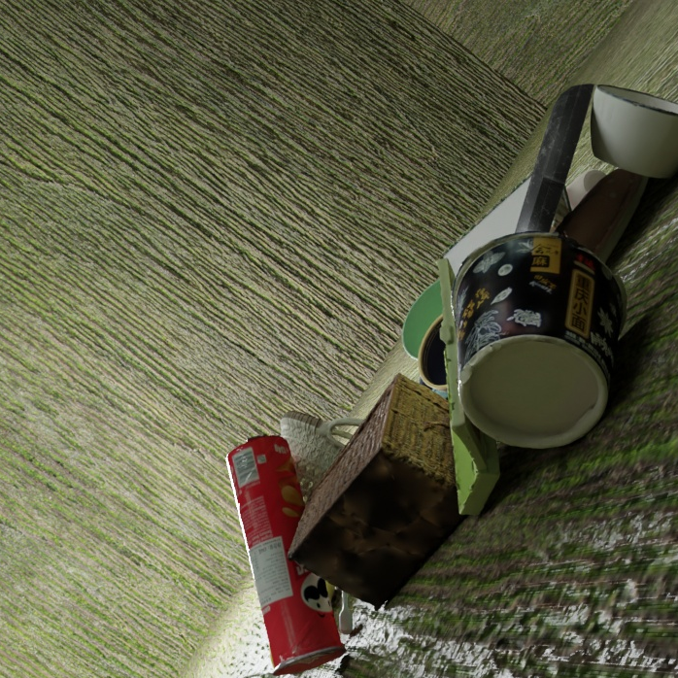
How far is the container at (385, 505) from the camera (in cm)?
85.8
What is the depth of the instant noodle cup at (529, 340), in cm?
65.5
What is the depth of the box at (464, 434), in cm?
76.5
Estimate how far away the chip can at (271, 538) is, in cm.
90.9
